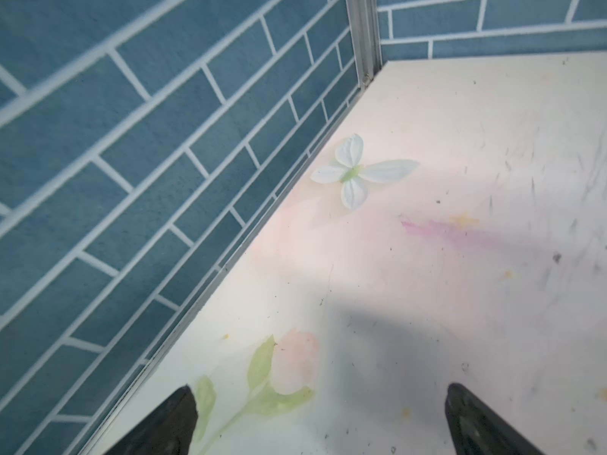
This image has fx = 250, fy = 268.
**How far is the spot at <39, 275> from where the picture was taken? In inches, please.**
Around 8.7 in.

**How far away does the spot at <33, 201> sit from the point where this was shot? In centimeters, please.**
Around 20.9 cm.

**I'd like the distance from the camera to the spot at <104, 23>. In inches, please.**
Around 8.6 in.

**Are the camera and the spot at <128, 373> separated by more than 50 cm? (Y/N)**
N.

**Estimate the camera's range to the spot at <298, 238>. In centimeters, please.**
Around 25.9 cm.

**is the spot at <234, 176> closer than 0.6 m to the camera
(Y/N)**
Y.

